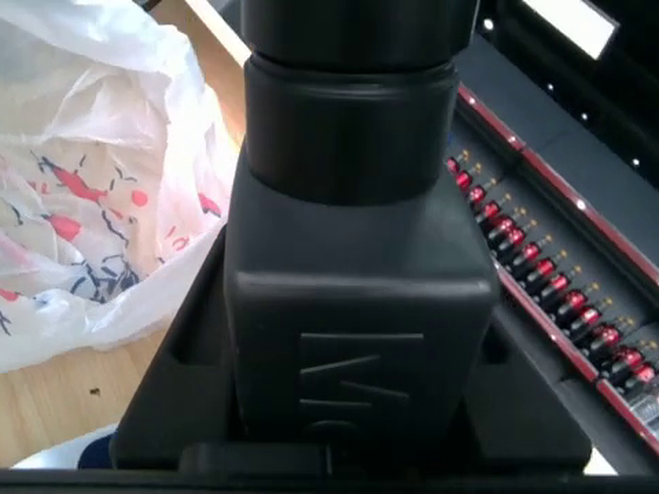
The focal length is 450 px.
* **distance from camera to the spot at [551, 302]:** 72 inches
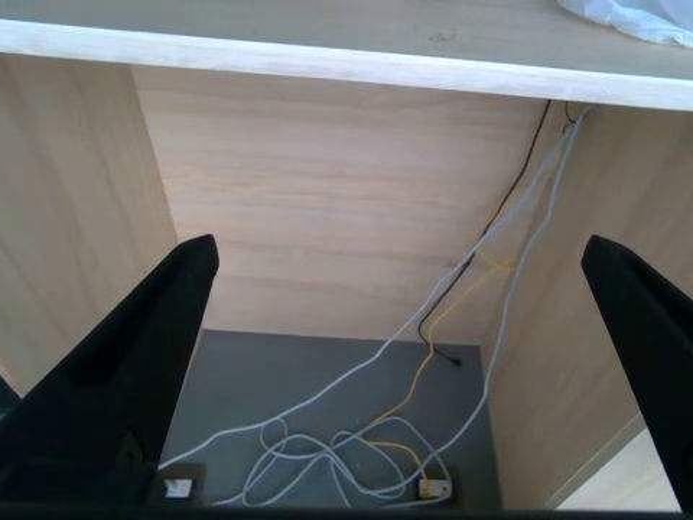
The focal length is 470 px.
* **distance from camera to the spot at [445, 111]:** 32 inches
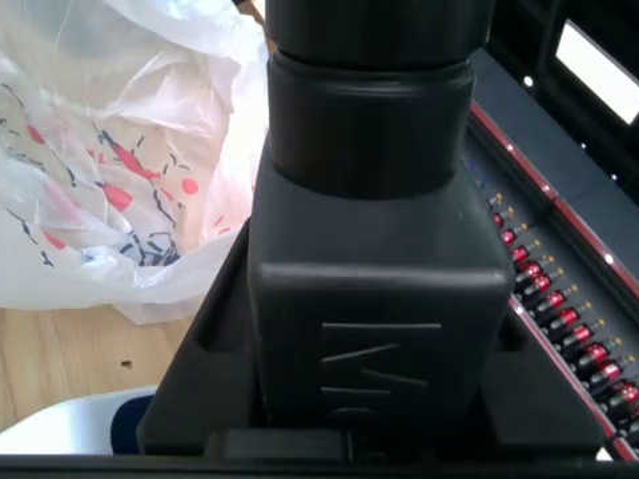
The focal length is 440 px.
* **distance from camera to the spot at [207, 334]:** 3 inches
